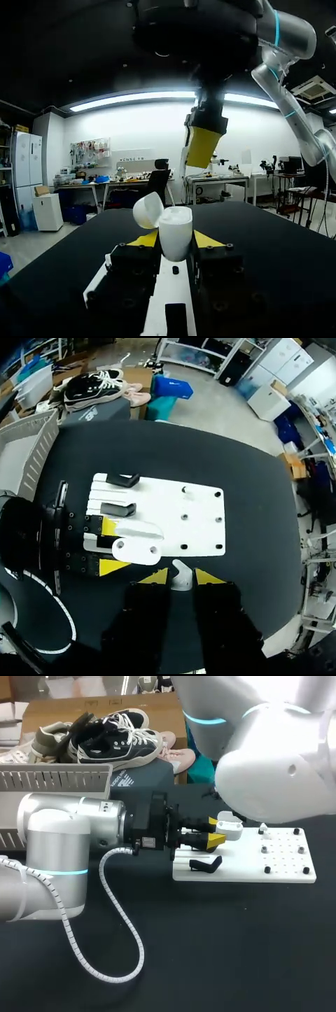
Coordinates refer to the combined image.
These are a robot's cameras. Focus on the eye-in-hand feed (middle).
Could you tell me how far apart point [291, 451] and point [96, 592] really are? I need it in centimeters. ~277 centimeters
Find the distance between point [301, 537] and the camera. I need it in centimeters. ~139 centimeters
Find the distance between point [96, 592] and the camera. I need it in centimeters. ~23 centimeters
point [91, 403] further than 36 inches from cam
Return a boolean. false
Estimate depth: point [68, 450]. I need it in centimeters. ~30 centimeters
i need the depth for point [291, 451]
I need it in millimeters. ~1648 millimeters
